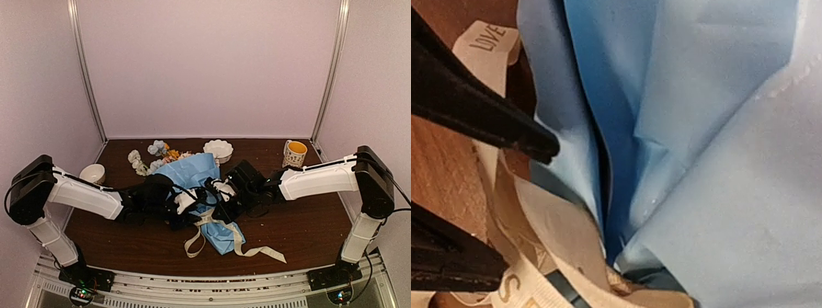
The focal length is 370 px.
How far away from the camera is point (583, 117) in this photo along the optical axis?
0.379ft

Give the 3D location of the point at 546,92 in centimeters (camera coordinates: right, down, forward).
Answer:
(-2.3, -2.0, 12.0)

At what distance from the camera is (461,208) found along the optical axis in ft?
0.62

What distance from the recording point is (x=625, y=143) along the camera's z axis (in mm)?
121

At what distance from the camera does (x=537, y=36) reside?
121 millimetres

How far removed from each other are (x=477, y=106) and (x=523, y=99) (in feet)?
0.34

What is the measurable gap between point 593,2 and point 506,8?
125 mm

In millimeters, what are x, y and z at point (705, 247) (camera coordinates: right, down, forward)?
(18, 19, 72)

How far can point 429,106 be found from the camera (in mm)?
73

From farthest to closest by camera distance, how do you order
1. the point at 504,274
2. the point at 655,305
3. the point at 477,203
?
the point at 477,203, the point at 504,274, the point at 655,305

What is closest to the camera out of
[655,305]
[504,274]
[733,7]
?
[733,7]

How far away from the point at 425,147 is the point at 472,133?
153mm

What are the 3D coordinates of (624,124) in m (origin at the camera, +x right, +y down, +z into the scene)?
(0.002, -0.010, 0.121)

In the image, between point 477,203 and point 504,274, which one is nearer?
point 504,274

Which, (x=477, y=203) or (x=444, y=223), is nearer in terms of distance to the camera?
(x=444, y=223)

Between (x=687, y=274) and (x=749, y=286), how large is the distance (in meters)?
0.01

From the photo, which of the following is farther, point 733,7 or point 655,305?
point 655,305

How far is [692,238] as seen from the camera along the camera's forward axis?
0.07m

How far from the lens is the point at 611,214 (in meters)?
0.12

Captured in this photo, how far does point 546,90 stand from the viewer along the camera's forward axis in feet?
0.39

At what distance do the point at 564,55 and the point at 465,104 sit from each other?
46 mm

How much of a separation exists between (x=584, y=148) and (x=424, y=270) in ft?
0.20

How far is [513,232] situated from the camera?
0.11 meters
